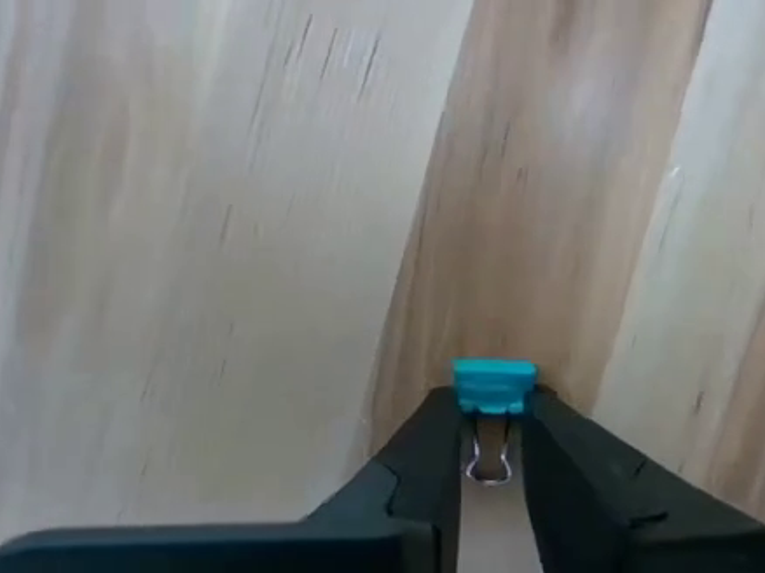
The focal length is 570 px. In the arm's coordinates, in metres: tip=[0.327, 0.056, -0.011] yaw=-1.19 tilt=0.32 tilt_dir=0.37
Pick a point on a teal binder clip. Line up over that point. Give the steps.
Teal binder clip: pixel (493, 383)
Spot straight below the gripper: (503, 417)
Gap right in the picture ~ -0.002 m
Gap up in the picture ~ 0.007 m
Picture right, in the arm's axes = (cos(yaw), sin(yaw)) = (cos(-1.19), sin(-1.19)) = (0.372, -0.928)
Picture up, in the arm's axes = (-sin(yaw), cos(yaw)) = (0.928, 0.372)
Move = gap right * picture right + gap up * picture up = -0.002 * (0.372, -0.928) + 0.007 * (0.928, 0.372) = (0.006, 0.004) m
Target = tip + move = (0.327, 0.056) + (0.006, 0.004) = (0.333, 0.060) m
Distance to move = sqrt(0.006**2 + 0.004**2) = 0.007 m
Lined up to begin with (within 0.02 m)? 0.007 < 0.02, so yes
